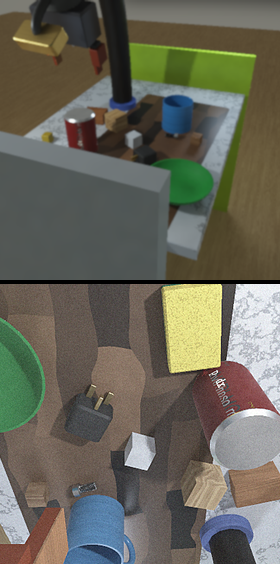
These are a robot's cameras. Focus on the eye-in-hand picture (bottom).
Operator: From where the camera stands, is the charger at x=89, y=415 or the can at x=237, y=417 closer? Reply in plain English.
Robot: The can.
Operator: What distance separates the spot at x=245, y=412 from the sponge at x=192, y=324? Reply in plain English.
Robot: roughly 10.2 centimetres
Operator: Guess how far the spot at x=164, y=360 is from the lens. Reply in plain English.
Robot: I'd say 35.8 centimetres.
